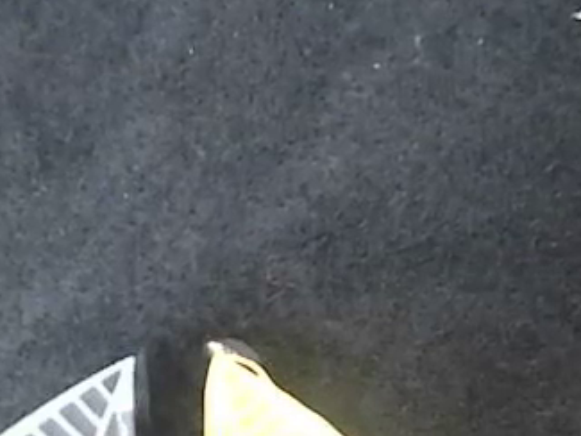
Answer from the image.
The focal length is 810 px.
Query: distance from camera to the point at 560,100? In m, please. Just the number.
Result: 0.131
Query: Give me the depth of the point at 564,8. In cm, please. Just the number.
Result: 13.0
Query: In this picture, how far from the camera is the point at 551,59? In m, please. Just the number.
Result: 0.130
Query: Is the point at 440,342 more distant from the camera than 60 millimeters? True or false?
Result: True
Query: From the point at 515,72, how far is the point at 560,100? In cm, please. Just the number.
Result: 0.8
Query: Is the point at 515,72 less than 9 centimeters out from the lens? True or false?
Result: False
